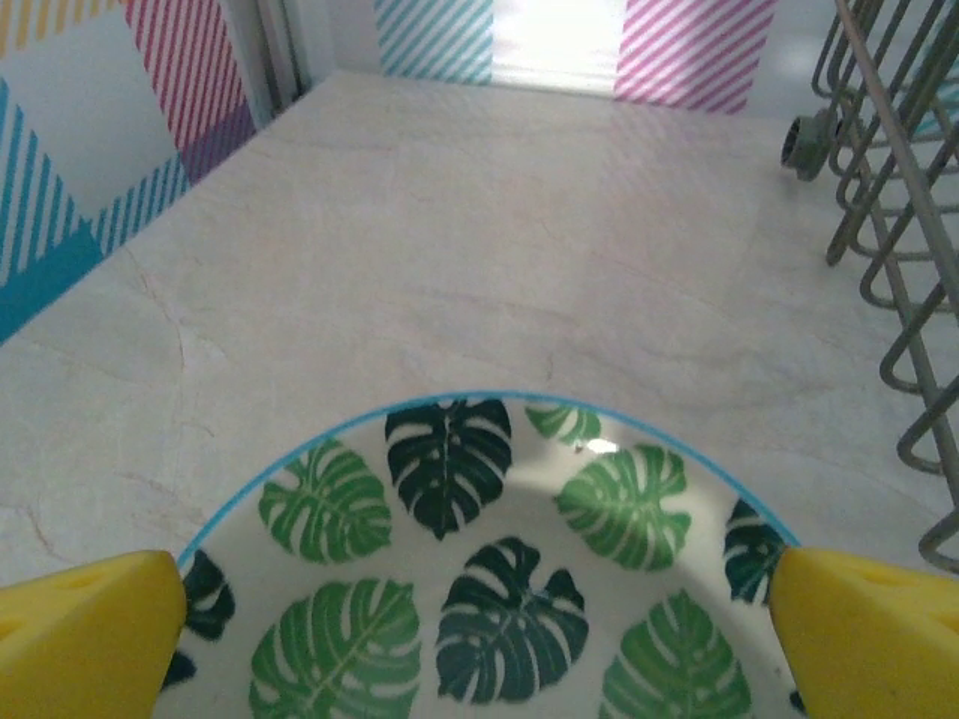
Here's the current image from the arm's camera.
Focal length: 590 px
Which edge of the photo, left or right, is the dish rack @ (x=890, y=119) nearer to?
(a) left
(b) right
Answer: b
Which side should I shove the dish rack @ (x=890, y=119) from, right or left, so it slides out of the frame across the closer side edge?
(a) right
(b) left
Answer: b
